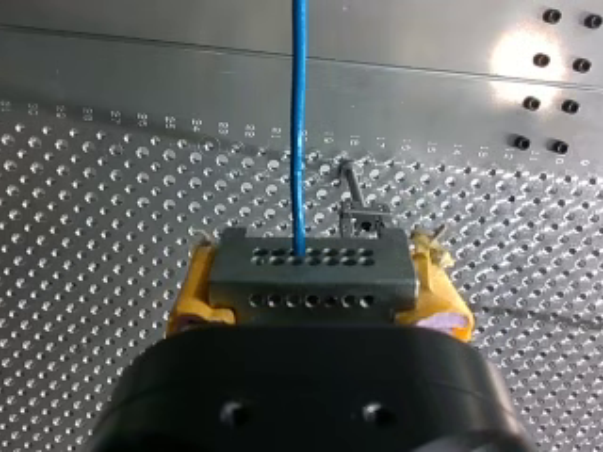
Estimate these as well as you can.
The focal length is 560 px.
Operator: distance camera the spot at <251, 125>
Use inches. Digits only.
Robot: 16.9
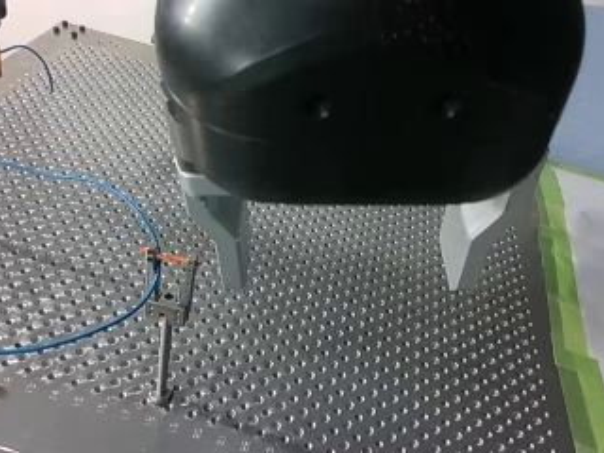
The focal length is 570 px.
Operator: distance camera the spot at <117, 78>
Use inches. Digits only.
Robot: 34.8
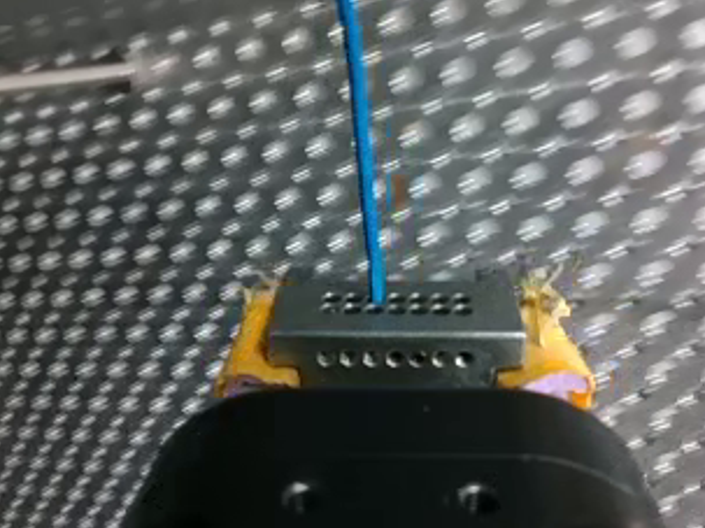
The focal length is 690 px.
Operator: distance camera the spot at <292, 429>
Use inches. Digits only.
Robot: 3.2
